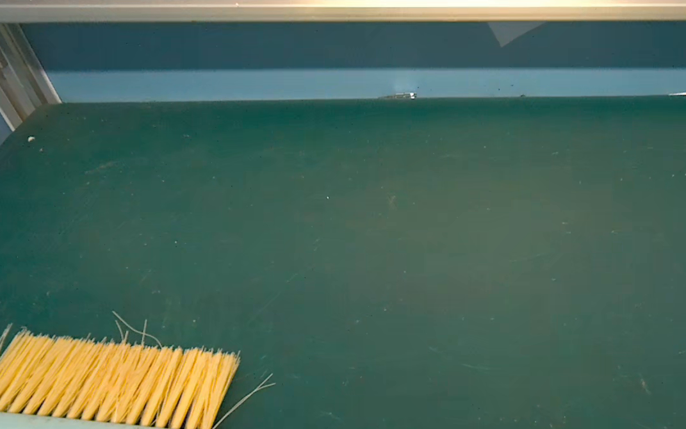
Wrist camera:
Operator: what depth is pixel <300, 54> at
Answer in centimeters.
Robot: 40 cm
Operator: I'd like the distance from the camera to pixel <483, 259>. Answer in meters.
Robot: 0.23 m
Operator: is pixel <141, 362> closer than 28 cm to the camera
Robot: yep
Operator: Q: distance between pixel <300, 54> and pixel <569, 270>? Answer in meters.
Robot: 0.28 m
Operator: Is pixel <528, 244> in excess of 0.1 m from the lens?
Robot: yep
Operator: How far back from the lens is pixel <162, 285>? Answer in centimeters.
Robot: 24 cm
